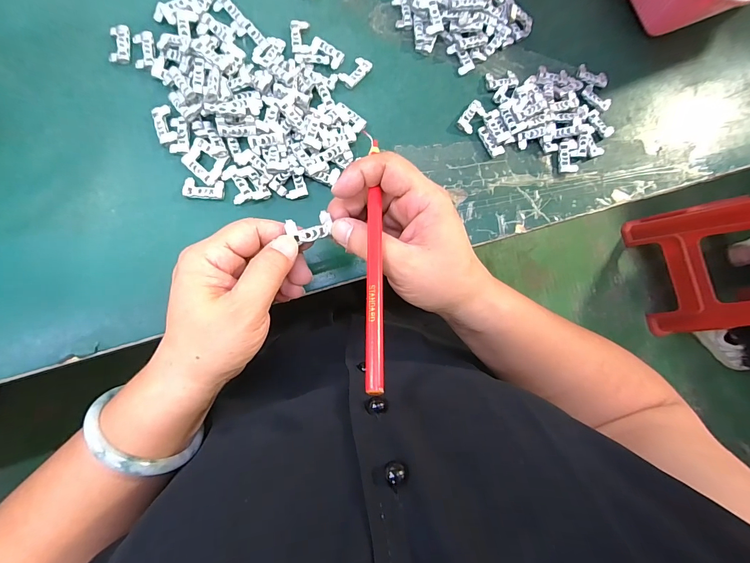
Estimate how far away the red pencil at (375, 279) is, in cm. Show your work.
Edges: (375, 186), (373, 398)
Real span parallel to the image plane ≈ 12.3 cm
Span in pixels = √((375 - 373)² + (398 - 186)²) = 212 px
Focal length ≈ 350 px
Depth = focal length × real span / span in pixels = 350 × 12.3 / 212 = 20.3 cm
